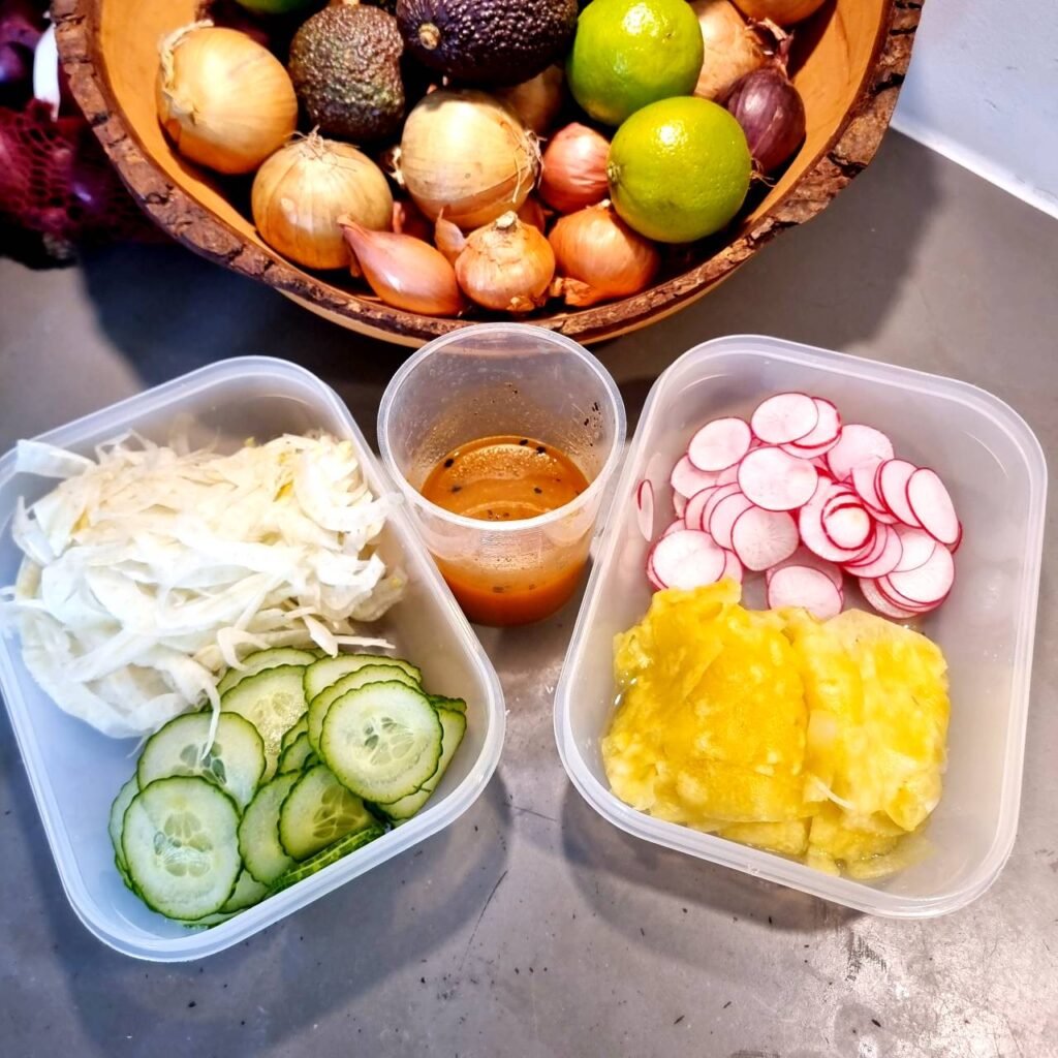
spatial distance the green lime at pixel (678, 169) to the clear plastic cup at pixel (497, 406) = 102 millimeters.
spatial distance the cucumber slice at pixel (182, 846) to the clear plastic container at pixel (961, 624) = 271 millimeters.
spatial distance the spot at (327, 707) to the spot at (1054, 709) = 252 millimeters.
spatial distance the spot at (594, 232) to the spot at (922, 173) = 172 millimeters.
